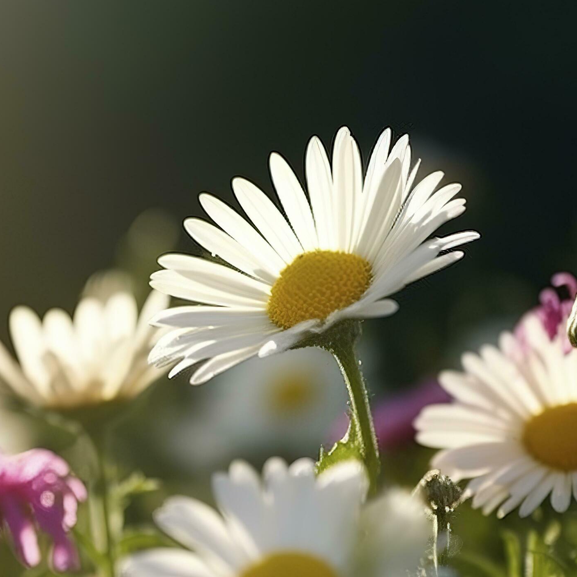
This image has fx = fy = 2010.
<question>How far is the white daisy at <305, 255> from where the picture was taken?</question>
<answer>~0.286 m</answer>
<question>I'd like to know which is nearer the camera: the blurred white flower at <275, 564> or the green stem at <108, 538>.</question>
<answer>the blurred white flower</answer>
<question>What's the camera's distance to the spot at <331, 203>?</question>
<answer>~0.287 m</answer>
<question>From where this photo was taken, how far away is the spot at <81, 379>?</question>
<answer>~0.331 m</answer>
